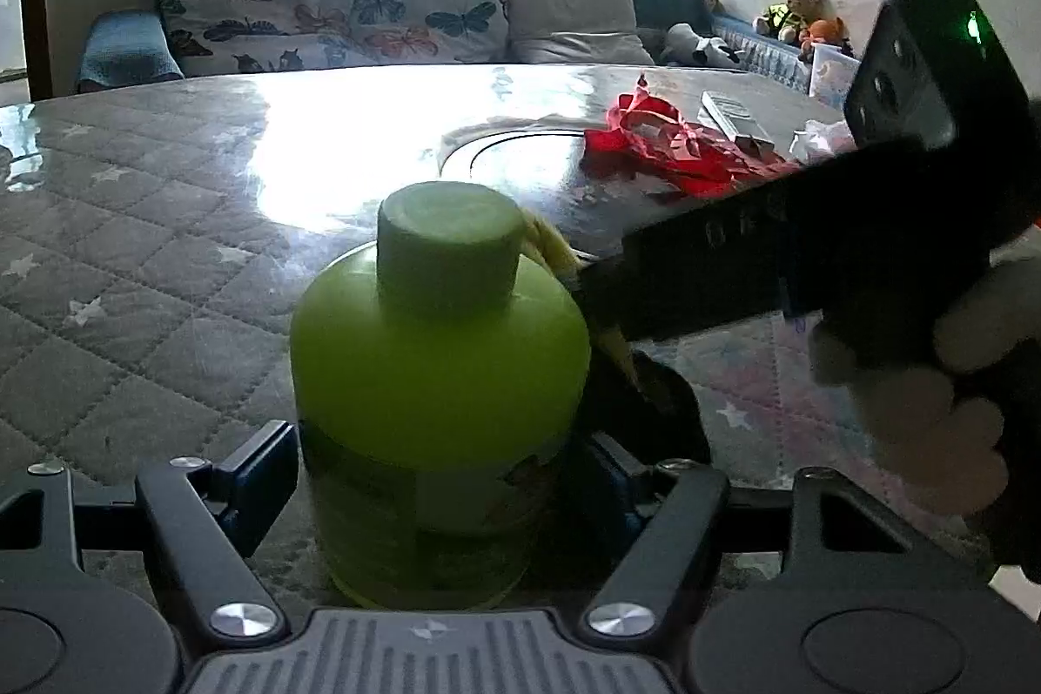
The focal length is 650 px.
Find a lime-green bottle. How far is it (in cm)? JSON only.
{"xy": [437, 349], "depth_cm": 11.1}
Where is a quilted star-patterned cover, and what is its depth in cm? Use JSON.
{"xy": [79, 279], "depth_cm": 29.5}
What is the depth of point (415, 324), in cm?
11.3
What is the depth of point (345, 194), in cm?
39.7
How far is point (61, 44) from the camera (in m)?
1.680
